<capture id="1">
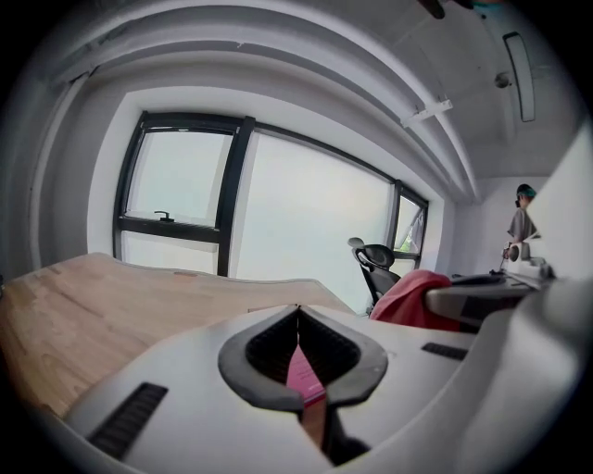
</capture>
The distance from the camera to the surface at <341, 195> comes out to 1233 mm.
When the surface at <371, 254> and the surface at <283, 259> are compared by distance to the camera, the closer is the surface at <371, 254>.
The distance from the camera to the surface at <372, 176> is 1319 mm.
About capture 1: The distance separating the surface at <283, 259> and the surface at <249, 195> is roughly 574 mm.
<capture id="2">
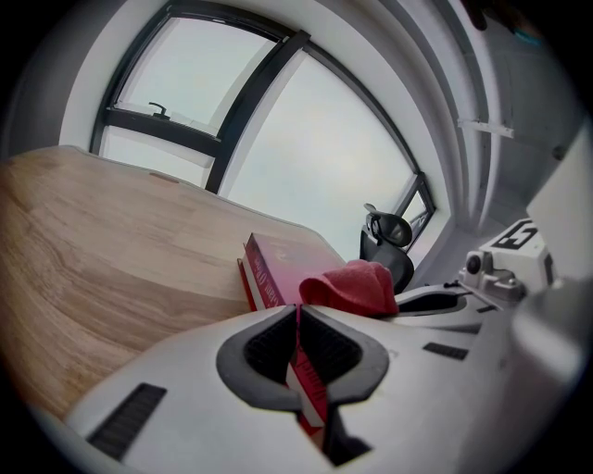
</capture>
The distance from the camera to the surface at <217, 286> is 165 mm.
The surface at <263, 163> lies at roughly 815 mm from the camera.
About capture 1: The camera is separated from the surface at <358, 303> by 1465 mm.
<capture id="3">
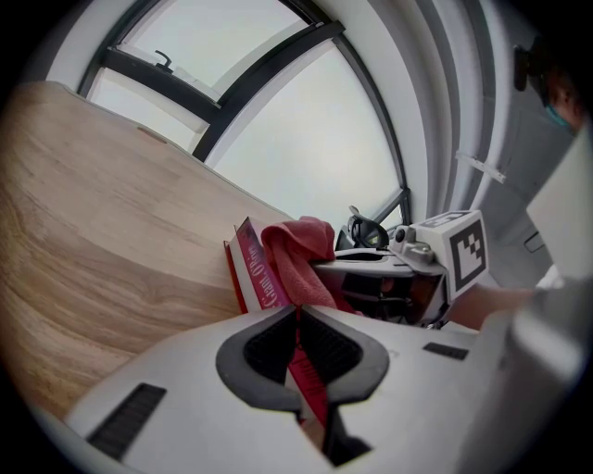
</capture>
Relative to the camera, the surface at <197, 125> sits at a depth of 517 mm.
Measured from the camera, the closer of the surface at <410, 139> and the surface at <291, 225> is the surface at <291, 225>.
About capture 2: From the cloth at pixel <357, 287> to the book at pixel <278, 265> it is 91 mm.
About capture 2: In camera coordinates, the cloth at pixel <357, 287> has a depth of 102 mm.
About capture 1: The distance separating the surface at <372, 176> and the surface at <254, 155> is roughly 1181 mm.
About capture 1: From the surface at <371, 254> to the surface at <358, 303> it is 1077 mm.
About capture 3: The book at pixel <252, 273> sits 144 mm from the camera.
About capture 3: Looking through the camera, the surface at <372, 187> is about 1236 mm away.
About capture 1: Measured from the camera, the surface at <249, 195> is 1010 mm away.
